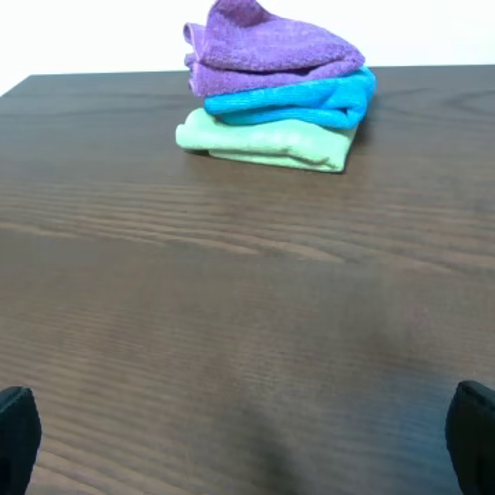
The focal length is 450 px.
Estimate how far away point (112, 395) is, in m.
0.263
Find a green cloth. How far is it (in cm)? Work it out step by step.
Pixel: (283, 143)
Edge pixels: (176, 128), (347, 150)
Size in the image = sqrt((347 - 176)**2 + (150 - 128)**2) = 172 px
True size ~ 16.4 cm
Depth = focal length * true size / size in the image = 450 * 16.4 / 172 = 42.9 cm
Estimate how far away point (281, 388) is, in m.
0.252
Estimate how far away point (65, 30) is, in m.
0.668
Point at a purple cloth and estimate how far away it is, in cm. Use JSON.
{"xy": [260, 50], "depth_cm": 38.0}
